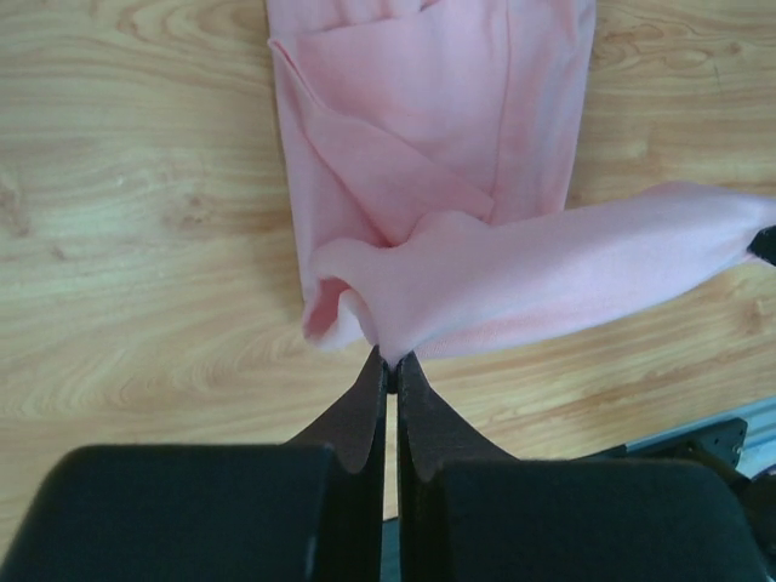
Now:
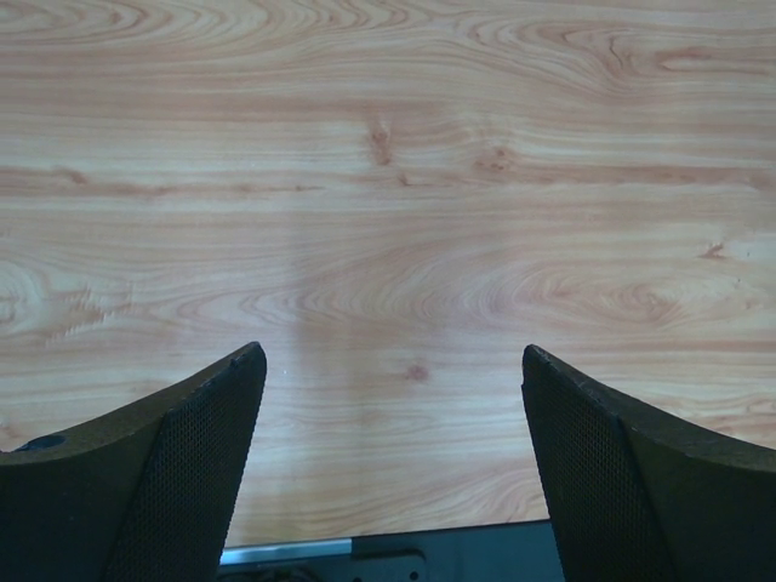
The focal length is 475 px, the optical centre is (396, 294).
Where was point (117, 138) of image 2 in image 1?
out of view
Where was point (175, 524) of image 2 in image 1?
on the gripper
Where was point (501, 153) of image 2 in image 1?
[196, 201]
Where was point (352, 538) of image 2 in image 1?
out of view
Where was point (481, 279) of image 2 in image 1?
[192, 354]
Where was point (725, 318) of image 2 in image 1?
hidden
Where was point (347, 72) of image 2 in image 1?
out of view
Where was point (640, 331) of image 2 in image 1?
hidden
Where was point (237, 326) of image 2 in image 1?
out of view
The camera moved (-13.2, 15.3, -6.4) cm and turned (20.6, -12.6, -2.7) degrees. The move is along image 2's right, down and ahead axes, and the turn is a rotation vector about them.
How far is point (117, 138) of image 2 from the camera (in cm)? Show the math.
Same point in image 1: out of view, so can't triangulate
Estimated depth: about 32.3 cm
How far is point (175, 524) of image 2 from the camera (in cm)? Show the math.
Same point in image 1: it moves with the camera, so can't triangulate
Estimated depth: about 8.9 cm
